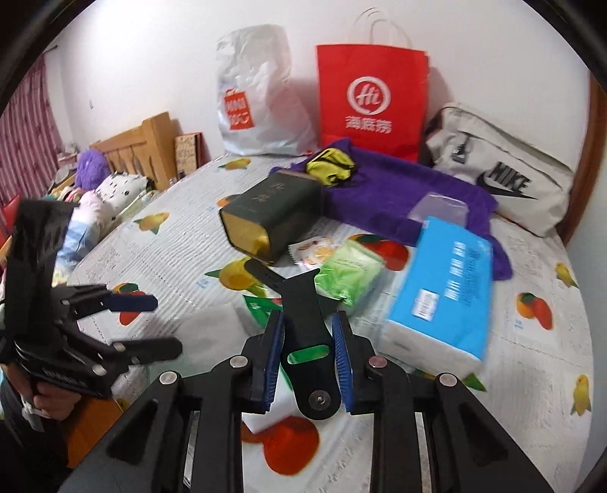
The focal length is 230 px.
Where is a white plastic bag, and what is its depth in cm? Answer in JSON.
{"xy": [264, 117], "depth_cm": 42.9}
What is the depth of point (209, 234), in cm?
32.8
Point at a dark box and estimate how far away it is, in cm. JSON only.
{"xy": [266, 218], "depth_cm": 24.1}
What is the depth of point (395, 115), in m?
0.38
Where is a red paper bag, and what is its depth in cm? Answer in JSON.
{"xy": [374, 88], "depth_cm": 36.2}
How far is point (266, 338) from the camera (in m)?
0.09
